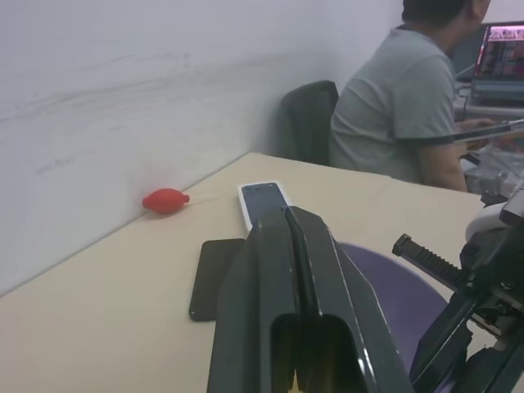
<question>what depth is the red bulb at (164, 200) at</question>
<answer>About 23.8 inches.</answer>
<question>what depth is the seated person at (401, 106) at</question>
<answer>About 32.3 inches.</answer>
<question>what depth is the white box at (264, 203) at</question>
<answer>About 24.1 inches.</answer>
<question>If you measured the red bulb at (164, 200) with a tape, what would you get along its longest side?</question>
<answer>My estimate is 3.3 inches.</answer>
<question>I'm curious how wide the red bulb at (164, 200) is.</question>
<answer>I'd put it at 2.0 inches.</answer>
